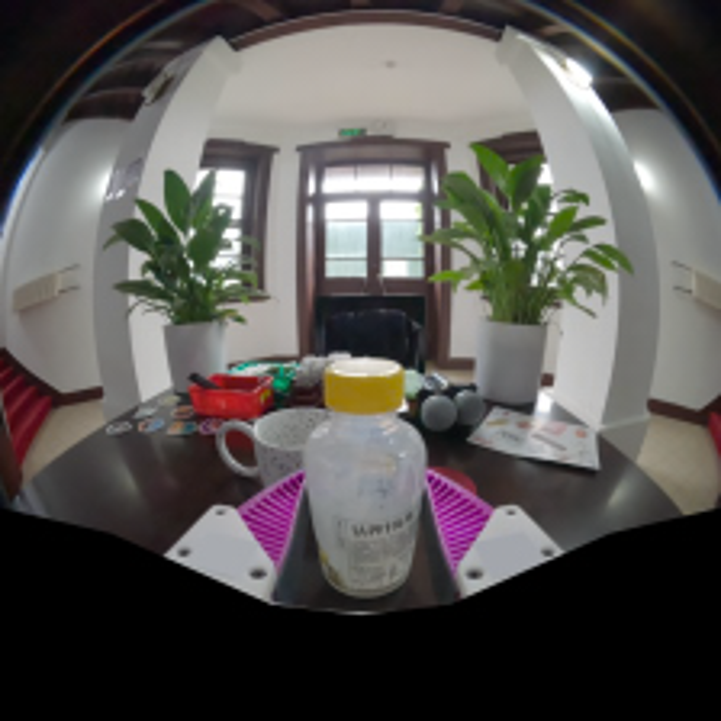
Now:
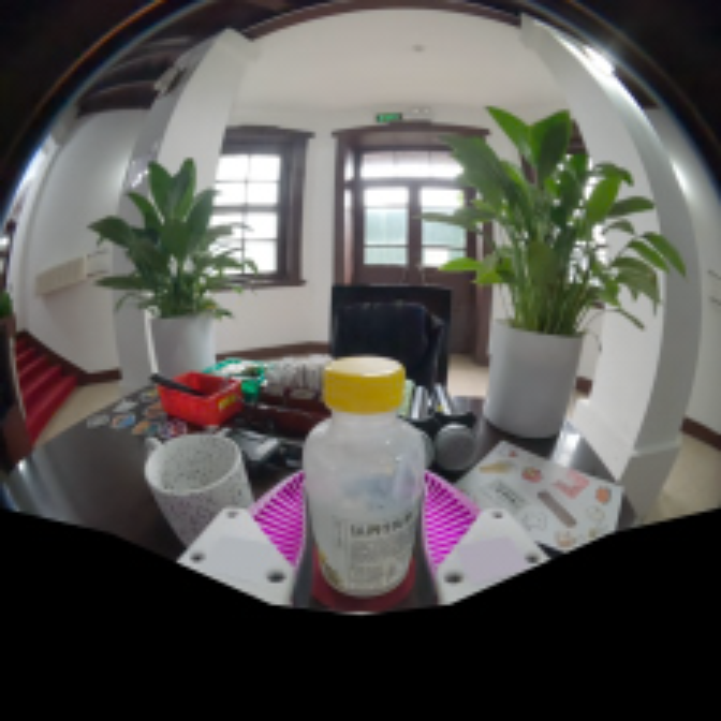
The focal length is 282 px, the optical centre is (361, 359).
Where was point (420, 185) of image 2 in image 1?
[380, 198]
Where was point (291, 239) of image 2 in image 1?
[255, 254]
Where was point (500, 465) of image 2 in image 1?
[499, 420]
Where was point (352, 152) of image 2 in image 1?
[314, 167]
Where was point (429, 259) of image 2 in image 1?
[389, 270]
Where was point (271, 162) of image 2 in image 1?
[237, 177]
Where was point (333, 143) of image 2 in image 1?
[297, 158]
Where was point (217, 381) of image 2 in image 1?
[251, 379]
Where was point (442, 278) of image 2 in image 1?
[402, 288]
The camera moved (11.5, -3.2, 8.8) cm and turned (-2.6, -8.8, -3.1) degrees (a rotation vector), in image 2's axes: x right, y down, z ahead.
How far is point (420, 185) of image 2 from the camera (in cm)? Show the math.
Match in image 1: (380, 198)
Lens distortion: too large to triangulate
Estimated depth ~ 302.7 cm
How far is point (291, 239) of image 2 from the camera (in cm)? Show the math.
Match in image 1: (255, 254)
Lens distortion: too large to triangulate
Estimated depth ~ 316.6 cm
